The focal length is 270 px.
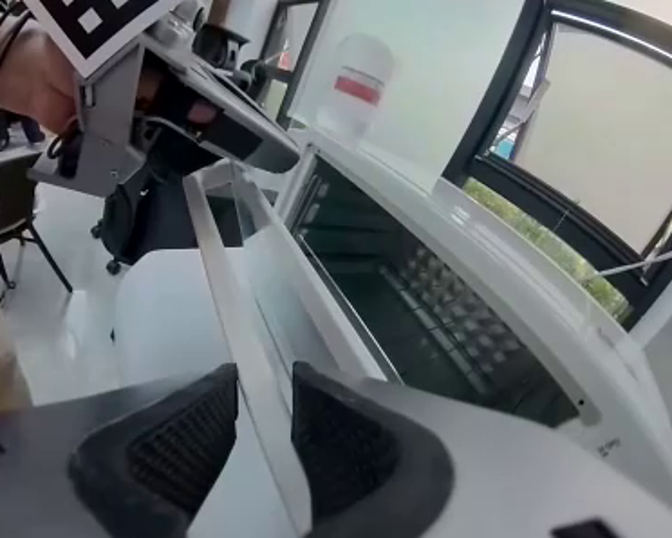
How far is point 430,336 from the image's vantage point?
433mm

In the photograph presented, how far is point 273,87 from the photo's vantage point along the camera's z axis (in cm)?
236.1

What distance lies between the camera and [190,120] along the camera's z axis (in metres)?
0.121

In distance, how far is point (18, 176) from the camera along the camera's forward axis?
0.410m

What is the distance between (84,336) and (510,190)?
176.8 centimetres

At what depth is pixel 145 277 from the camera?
341mm

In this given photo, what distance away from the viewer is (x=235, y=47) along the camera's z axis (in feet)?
2.657

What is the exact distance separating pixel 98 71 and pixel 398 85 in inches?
65.95

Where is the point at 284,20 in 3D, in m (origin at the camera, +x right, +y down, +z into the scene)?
(-0.394, -2.548, 2.108)

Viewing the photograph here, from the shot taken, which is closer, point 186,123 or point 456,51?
point 186,123

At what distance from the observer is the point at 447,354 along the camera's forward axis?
1.363 feet

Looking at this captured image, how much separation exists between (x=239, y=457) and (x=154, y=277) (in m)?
0.273

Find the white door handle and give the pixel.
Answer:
(233, 278)

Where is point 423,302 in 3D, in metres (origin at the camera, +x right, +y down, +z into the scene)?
(0.148, 0.057, 0.473)

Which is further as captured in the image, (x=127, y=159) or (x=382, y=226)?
(x=382, y=226)

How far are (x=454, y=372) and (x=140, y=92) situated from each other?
0.469m

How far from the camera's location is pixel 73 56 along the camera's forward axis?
0.057 metres

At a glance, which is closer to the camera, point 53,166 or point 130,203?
point 53,166
